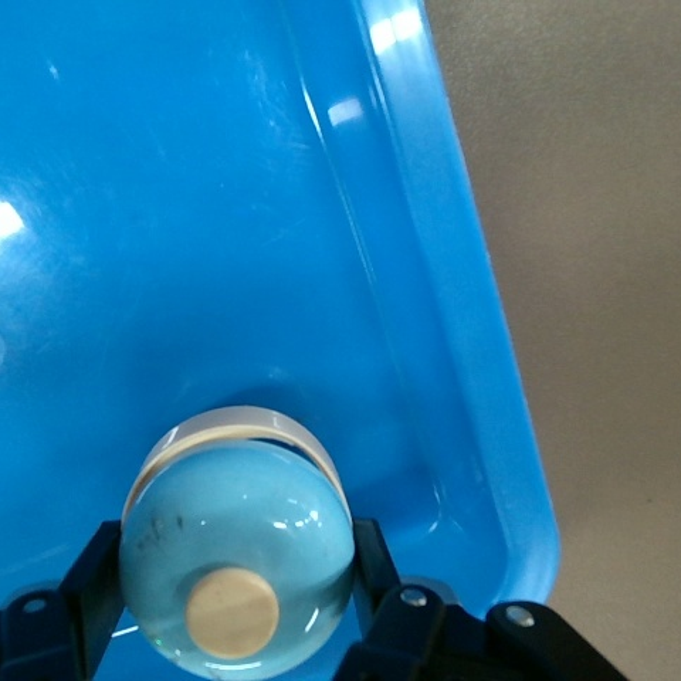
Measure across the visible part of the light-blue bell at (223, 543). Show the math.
True size ≈ 5.4 cm
Edges: (121, 543), (355, 543)
Size in pixels = 355 − 121 = 234 px
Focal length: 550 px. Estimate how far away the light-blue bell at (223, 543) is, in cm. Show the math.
Depth = focal length × true size ÷ size in pixels = 550 × 5.4 ÷ 234 = 12.7 cm
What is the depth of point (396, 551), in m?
0.174
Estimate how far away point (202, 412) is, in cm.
15.3
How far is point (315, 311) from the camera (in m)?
0.158
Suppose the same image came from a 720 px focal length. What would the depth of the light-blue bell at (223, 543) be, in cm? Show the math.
Depth = focal length × true size ÷ size in pixels = 720 × 5.4 ÷ 234 = 16.6 cm
